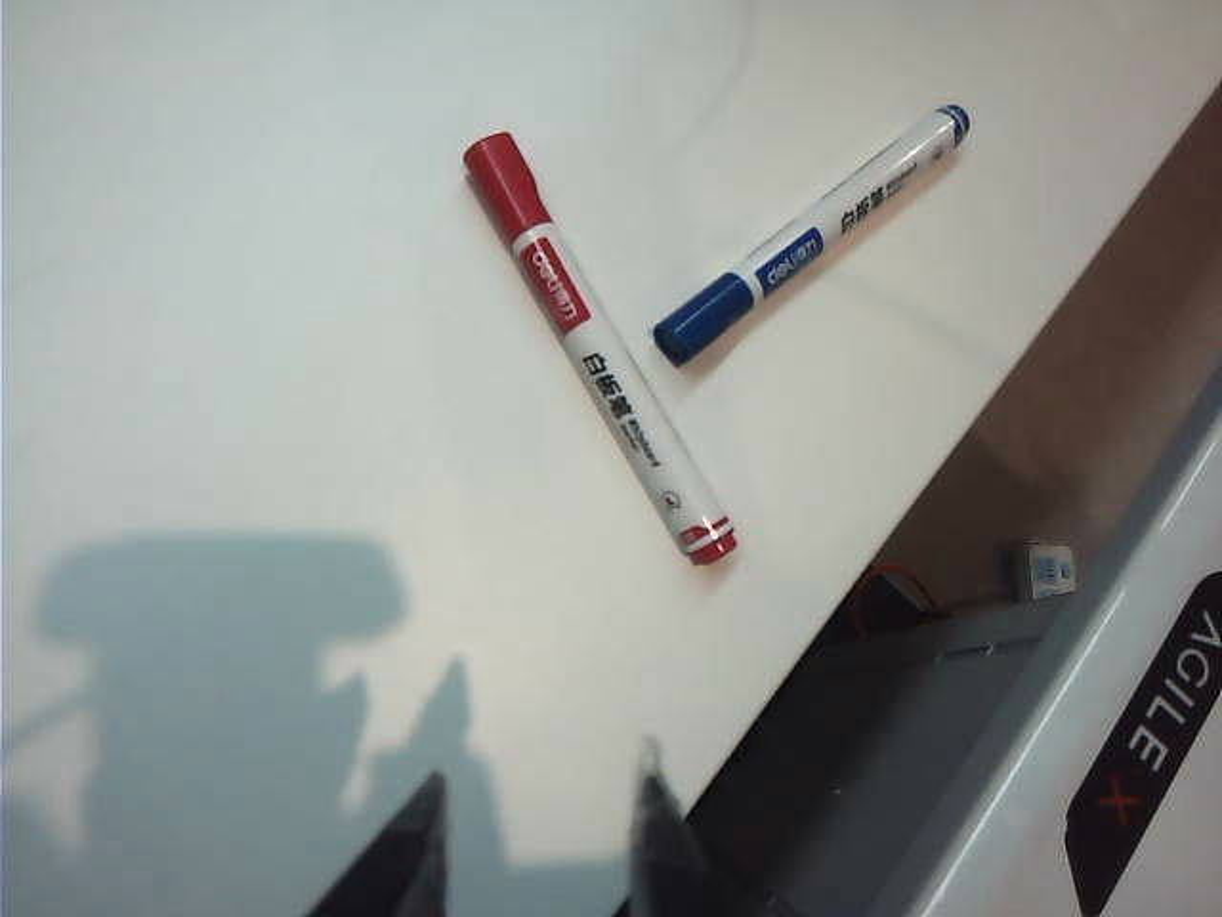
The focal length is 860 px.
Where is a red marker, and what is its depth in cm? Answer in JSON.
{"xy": [701, 530], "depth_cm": 25.4}
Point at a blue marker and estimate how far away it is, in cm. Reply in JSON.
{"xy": [694, 325], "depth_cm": 26.5}
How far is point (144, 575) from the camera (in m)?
0.23
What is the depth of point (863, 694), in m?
0.70
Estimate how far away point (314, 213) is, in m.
0.26
